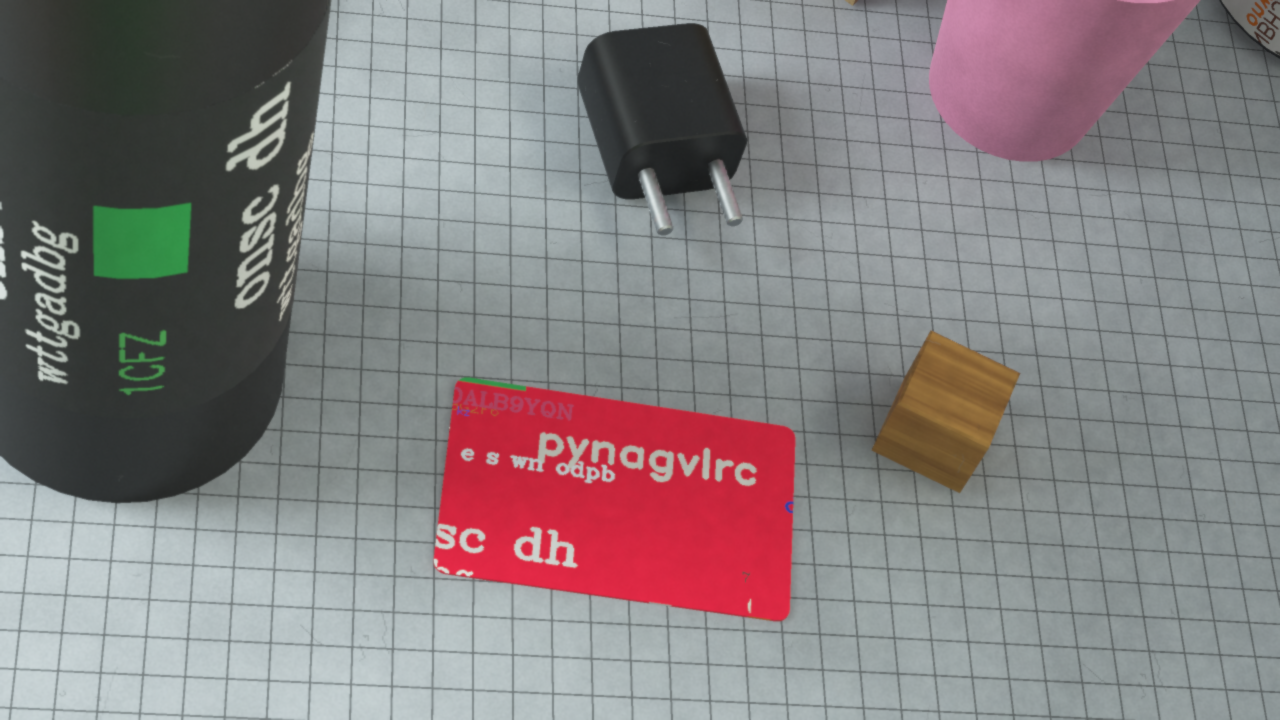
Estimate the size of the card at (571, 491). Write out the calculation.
Real span ≈ 8.6 cm
Edges: (444, 474), (792, 523)
Apparent span = sqrt((792 - 444)^2 + (523 - 474)^2) = 351 px
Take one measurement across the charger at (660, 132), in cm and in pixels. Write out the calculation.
Real span ≈ 3.7 cm
Edges: (600, 152), (735, 108)
Apparent span = sqrt((735 - 600)^2 + (152 - 108)^2) = 142 px
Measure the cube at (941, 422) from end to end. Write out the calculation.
Real span ≈ 3.3 cm
Edges: (918, 472), (975, 352)
Apparent span = sqrt((975 - 918)^2 + (472 - 352)^2) = 133 px
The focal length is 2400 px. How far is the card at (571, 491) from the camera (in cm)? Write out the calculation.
Depth = focal length * real span / apparent span = 2400 * 8.6 / 351 = 58.8 cm
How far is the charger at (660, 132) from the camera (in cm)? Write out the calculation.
Depth = focal length * real span / apparent span = 2400 * 3.7 / 142 = 62.5 cm
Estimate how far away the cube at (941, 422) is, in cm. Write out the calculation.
Depth = focal length * real span / apparent span = 2400 * 3.3 / 133 = 59.5 cm
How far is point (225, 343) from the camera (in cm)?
51.2
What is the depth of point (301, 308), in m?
0.592
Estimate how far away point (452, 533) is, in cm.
56.7
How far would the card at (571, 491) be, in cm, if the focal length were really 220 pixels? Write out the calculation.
Depth = focal length * real span / apparent span = 220 * 8.6 / 351 = 5.4 cm
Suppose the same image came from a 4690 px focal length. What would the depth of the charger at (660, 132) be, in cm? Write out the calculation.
Depth = focal length * real span / apparent span = 4690 * 3.7 / 142 = 122.2 cm
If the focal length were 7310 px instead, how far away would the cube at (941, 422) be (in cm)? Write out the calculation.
Depth = focal length * real span / apparent span = 7310 * 3.3 / 133 = 181.4 cm
